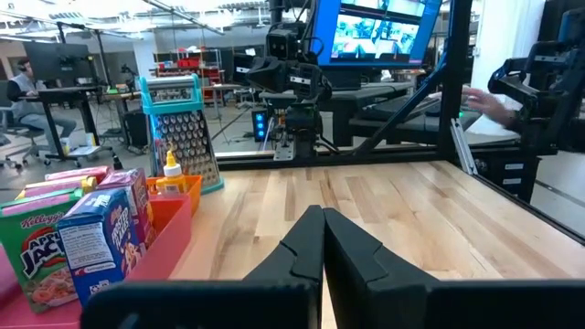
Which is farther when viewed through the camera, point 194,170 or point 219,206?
point 194,170

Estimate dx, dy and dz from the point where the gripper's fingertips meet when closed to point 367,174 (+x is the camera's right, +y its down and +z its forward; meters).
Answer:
(0.123, -0.007, 0.431)

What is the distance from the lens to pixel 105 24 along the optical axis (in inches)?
132.40

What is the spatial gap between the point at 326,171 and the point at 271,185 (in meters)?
0.11

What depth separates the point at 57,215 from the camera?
0.29 metres

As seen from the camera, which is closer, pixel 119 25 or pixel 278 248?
pixel 278 248

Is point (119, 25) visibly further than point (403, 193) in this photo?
Yes

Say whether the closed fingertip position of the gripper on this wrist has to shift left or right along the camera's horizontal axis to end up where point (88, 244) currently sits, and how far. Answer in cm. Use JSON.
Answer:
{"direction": "left", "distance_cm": 18.9}

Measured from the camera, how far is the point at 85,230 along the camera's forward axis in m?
0.25

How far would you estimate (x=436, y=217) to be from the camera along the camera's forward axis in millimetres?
404

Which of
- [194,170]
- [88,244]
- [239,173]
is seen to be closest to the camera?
[88,244]

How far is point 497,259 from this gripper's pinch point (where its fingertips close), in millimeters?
314

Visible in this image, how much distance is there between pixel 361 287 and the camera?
6.3 centimetres

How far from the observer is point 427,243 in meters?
0.35

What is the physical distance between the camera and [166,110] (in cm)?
50.8

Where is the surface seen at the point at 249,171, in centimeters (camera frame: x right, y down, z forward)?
(-8.8, 0.8, 58.0)

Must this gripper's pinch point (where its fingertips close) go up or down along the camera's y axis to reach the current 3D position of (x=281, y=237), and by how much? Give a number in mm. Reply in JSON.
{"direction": "down", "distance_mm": 71}

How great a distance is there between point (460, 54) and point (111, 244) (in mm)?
705

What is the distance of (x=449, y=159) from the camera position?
2.020ft

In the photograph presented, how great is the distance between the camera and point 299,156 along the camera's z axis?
620 millimetres

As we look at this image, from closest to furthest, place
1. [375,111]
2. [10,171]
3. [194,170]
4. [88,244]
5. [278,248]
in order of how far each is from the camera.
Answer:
1. [278,248]
2. [88,244]
3. [194,170]
4. [375,111]
5. [10,171]

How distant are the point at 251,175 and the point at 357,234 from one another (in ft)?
1.59

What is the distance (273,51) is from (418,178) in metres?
0.34

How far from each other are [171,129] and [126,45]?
3.74 m

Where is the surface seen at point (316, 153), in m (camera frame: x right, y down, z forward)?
(0.046, -0.028, 0.631)

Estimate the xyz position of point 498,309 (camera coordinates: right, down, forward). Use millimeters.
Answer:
(25, 17, 36)

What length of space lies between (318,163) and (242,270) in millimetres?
318
